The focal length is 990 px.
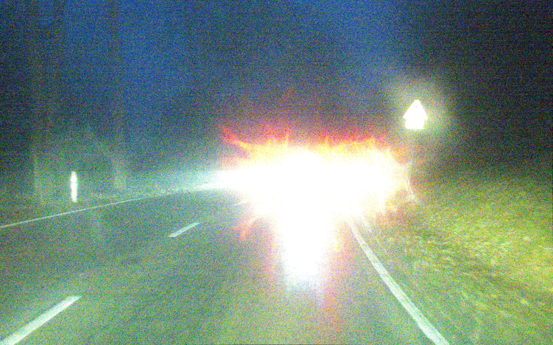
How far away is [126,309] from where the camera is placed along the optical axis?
9799 millimetres

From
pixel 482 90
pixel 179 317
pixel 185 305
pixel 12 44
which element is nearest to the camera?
pixel 179 317

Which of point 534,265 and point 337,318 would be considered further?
point 534,265

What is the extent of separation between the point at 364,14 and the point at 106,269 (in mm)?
23149

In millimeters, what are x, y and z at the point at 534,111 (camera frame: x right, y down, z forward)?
(7493, -1647, 28506)

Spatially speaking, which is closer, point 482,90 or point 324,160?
point 324,160

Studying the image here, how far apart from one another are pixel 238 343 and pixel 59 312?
6.63 feet

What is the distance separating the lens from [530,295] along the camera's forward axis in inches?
399

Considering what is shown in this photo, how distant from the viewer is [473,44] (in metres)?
34.0

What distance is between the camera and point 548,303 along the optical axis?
31.5 feet

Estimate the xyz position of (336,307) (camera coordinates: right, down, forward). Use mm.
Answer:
(626, 1405, 10051)

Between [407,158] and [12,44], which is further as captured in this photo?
[12,44]

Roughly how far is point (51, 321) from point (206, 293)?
226 cm

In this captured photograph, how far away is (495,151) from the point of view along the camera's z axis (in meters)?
33.8

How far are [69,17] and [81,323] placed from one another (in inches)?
1342

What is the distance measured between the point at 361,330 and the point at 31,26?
35229 millimetres

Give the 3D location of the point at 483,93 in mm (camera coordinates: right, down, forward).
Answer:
(7200, -2595, 34102)

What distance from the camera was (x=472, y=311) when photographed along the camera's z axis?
9.22m

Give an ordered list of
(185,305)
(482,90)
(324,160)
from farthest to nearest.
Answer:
1. (482,90)
2. (324,160)
3. (185,305)

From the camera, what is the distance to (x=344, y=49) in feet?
114

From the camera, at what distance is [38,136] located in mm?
41495

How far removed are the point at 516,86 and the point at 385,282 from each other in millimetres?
23119

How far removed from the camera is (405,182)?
91.1ft
